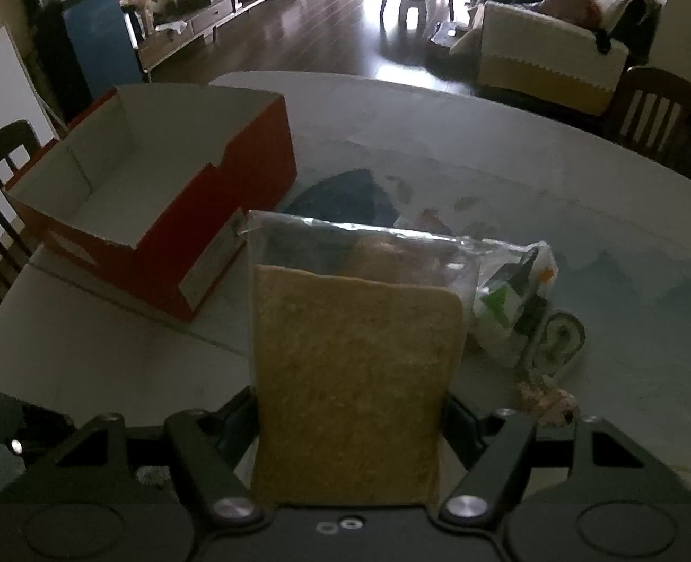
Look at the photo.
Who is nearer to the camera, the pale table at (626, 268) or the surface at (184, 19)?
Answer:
The pale table at (626, 268).
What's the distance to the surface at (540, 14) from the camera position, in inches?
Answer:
Approximately 53.3 inches.
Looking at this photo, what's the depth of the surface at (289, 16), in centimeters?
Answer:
Approximately 293.4 centimeters.
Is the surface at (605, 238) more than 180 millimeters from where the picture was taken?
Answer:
Yep.
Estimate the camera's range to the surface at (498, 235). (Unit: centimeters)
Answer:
Approximately 38.1 centimeters.
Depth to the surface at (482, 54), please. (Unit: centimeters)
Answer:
Approximately 157.9 centimeters.
